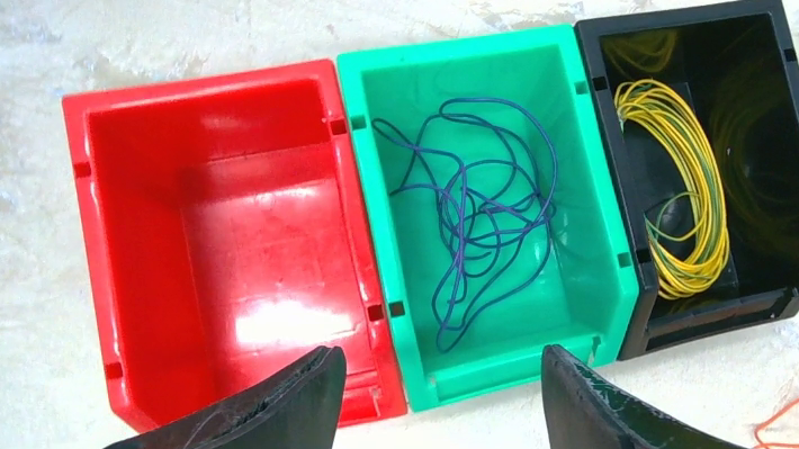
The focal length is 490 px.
Q: If this image were displayed mirrored, would the part of the red bin at (207,225) show up on the right or left half?
A. right
B. left
A: A.
Q: If the camera rolled a full turn around its lens axis, which side of the image would the red bin at (207,225) be on, right or left?
A. right
B. left
A: B.
